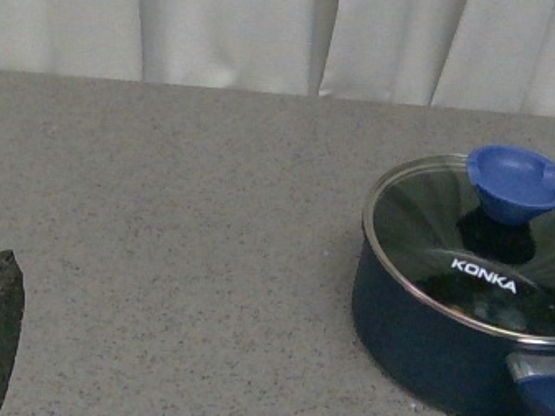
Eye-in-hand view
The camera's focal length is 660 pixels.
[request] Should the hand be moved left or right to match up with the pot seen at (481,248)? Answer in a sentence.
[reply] Measured against the claw, the pot seen at (481,248) lies right.
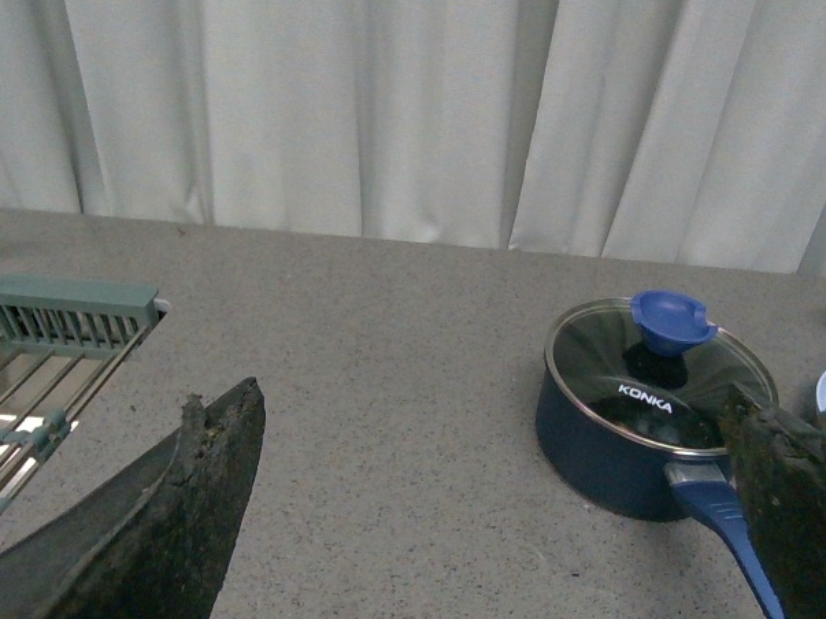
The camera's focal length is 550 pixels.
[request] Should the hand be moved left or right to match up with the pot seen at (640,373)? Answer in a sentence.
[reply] Measured against the claw, the pot seen at (640,373) lies right.
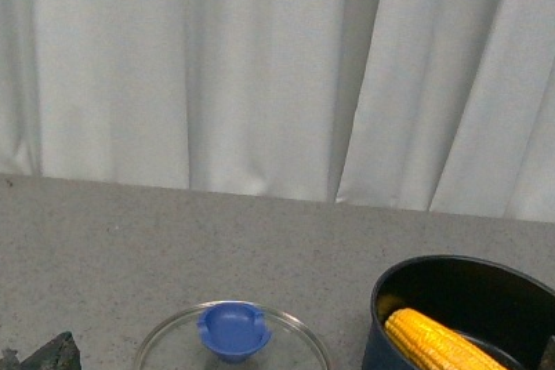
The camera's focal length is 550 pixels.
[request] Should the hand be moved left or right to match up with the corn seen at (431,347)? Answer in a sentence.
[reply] Measured against the claw, the corn seen at (431,347) lies right.
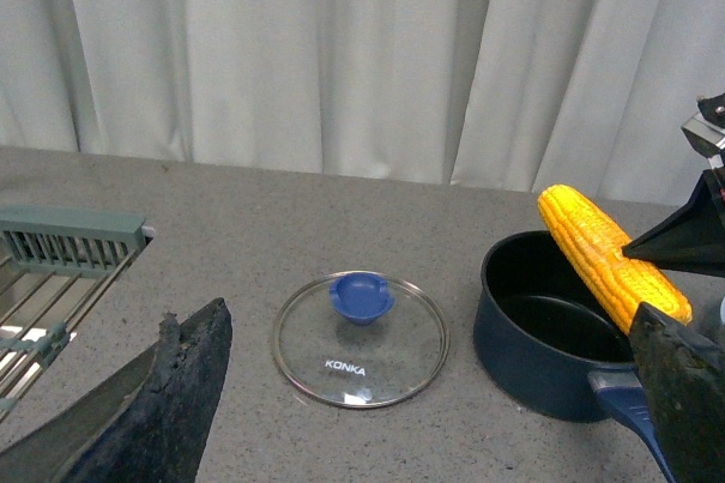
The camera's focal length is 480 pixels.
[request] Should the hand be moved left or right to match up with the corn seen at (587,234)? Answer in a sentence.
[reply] Measured against the claw, the corn seen at (587,234) lies right.
